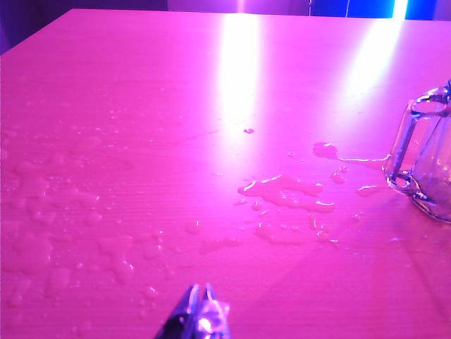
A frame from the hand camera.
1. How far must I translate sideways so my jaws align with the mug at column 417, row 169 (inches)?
6.6 inches right
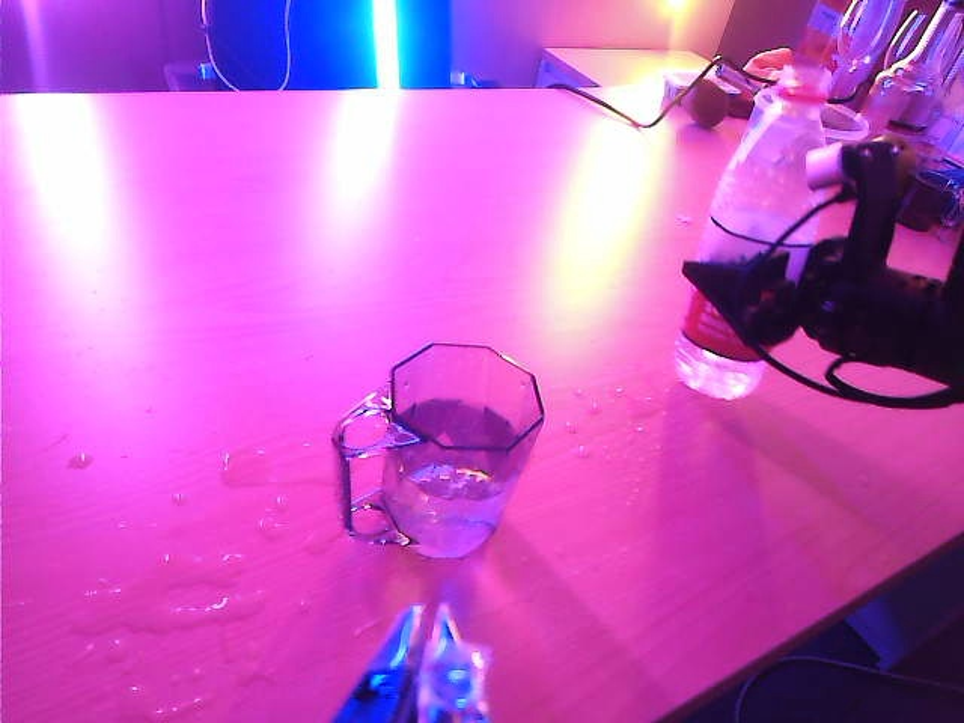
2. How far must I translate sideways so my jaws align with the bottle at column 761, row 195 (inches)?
6.9 inches right
